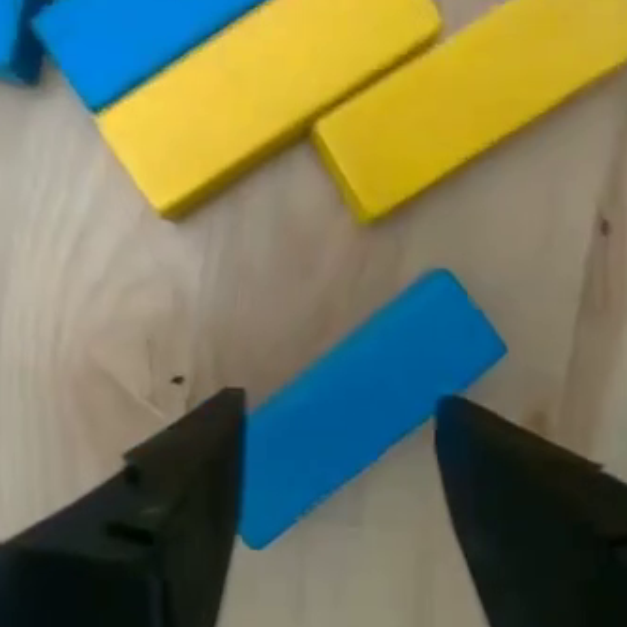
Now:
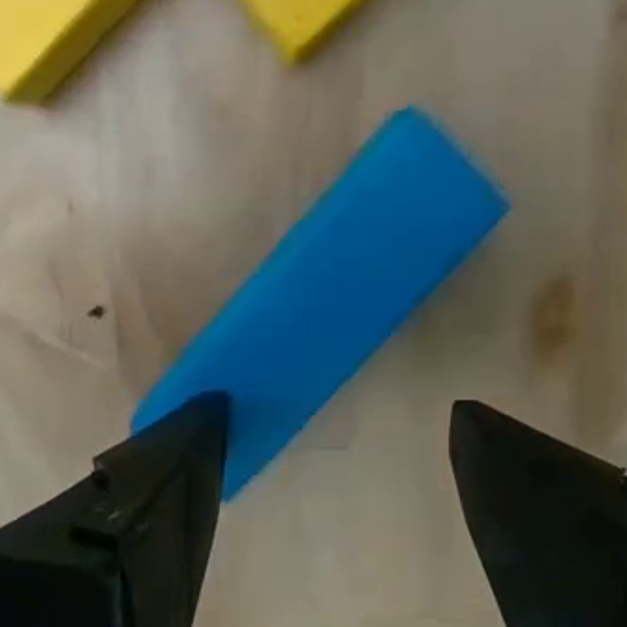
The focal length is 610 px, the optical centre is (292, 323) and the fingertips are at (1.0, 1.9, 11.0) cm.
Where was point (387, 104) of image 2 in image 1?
[427, 263]
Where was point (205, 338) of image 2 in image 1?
[264, 414]
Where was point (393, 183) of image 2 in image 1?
[425, 321]
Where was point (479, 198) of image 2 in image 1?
[486, 339]
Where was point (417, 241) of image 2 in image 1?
[437, 366]
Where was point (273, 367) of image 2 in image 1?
[315, 445]
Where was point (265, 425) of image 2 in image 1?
[301, 490]
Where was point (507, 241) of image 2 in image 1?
[502, 377]
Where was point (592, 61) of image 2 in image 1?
[579, 257]
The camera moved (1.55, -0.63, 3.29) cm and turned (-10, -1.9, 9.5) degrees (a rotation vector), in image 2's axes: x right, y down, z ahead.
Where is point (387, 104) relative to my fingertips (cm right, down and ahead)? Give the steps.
Match in image 1: (427, 263)
Lens distortion: small
Without the rotation = (427, 263) rotated by (10, 1.9, -9.5) degrees = (432, 127)
Parallax in x = 432 - 387 = 45 px
Pixels from centre = 432 - 292 = 140 px
Depth = (focal length * move right - pixels from centre * move ahead) / parallax = (610 * 1.55 - 140 * 3.29) / 45 = (945.5 - 460.6) / 45 = 484.9 / 45 = 10.8 cm
Right of the camera = (x - centre x) * depth / focal length = (387 - 292) * 10.8 / 610 = 1.7 cm
Down from the camera = (y - centre y) * depth / focal length = (104 - 323) * 10.8 / 610 = -3.9 cm
From the fingertips = (right, down, depth) - fingertips = (1.7, -3.9, 10.8) - (1.0, 1.9, 11.0) = (0.7, -5.8, -0.2) cm
Is that point where the fingertips would close? no
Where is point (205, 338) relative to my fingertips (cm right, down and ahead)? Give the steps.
Match in image 1: (264, 414)
Lens distortion: small
Without the rotation = (264, 414) rotated by (10, 1.9, -9.5) degrees = (291, 309)
Parallax in x = 291 - 205 = 86 px
Pixels from centre = 291 - 292 = -1 px
Depth = (focal length * move right - pixels from centre * move ahead) / parallax = (610 * 1.55 - (-1) * 3.29) / 86 = (945.5 - (-3.29)) / 86 = 948.79 / 86 = 11.0 cm
Right of the camera = (x - centre x) * depth / focal length = (205 - 292) * 11.0 / 610 = -1.6 cm
Down from the camera = (y - centre y) * depth / focal length = (338 - 323) * 11.0 / 610 = 0.3 cm
From the fingertips = (right, down, depth) - fingertips = (-1.6, 0.3, 11.0) - (1.0, 1.9, 11.0) = (-2.6, -1.6, 0.0) cm
Is that point where the fingertips would close? maybe
